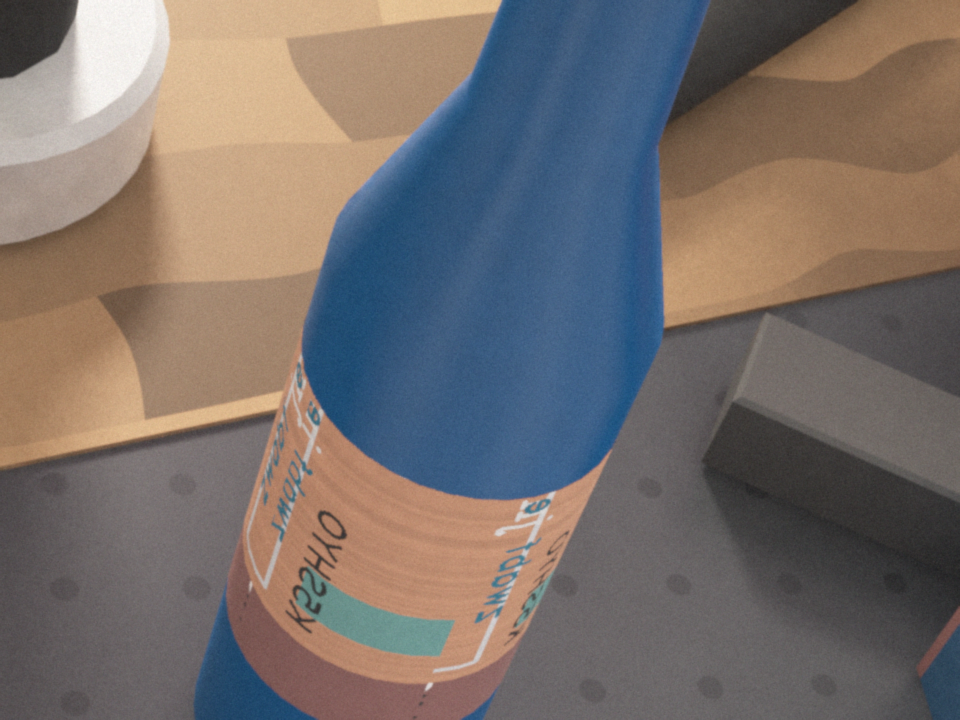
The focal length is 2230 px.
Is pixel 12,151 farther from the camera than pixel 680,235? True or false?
False.
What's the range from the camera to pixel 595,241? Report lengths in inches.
Approx. 13.9in.
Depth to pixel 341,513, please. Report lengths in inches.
Approx. 15.5in.
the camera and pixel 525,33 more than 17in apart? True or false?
False.
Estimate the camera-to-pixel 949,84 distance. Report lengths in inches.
Approx. 27.4in.
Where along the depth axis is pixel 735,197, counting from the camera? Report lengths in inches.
Approx. 24.9in.
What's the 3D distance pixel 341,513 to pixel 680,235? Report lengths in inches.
Approx. 9.6in.
